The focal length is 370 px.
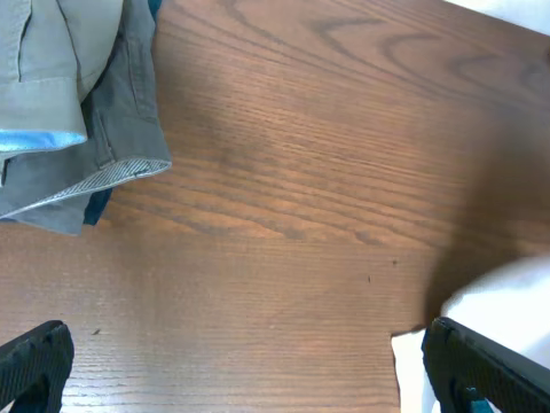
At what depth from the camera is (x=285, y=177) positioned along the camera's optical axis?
38.3 cm

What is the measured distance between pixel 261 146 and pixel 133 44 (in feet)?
0.51

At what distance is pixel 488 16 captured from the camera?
0.57 m

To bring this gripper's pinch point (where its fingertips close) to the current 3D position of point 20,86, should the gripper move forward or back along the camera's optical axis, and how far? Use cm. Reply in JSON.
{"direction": "forward", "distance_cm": 10.9}

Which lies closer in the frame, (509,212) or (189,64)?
(189,64)

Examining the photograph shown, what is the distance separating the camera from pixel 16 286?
0.27 metres

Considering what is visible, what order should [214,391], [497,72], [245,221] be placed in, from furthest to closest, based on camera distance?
1. [497,72]
2. [245,221]
3. [214,391]

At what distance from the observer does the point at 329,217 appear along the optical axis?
39.2 cm

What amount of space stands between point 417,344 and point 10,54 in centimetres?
43.1

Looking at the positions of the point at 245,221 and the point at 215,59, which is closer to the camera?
the point at 245,221

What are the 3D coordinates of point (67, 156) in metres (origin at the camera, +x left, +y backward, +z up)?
(0.134, -0.231, 0.032)

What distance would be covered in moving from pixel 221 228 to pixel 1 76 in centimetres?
20.3

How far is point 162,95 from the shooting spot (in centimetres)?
35.0

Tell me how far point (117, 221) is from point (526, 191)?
0.52 meters

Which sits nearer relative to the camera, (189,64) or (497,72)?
(189,64)

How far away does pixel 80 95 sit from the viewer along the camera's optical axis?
0.738 feet

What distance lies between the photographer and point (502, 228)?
48.7 cm

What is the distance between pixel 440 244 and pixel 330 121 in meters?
0.19

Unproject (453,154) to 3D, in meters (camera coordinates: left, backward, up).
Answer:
(-0.222, -0.481, 0.065)

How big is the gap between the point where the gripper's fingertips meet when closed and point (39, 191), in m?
0.20

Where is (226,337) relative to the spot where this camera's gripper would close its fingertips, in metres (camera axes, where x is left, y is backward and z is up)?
(0.036, -0.232, -0.082)

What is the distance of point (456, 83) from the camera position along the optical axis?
0.51 meters

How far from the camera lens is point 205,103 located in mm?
366

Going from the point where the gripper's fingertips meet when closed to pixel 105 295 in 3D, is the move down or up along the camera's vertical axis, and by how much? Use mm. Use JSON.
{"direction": "down", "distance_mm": 39}

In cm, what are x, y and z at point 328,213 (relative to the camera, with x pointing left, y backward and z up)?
(-5.4, -39.3, -0.8)

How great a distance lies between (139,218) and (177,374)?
5.34 inches

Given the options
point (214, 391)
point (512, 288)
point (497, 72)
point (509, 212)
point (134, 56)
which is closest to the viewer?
point (134, 56)
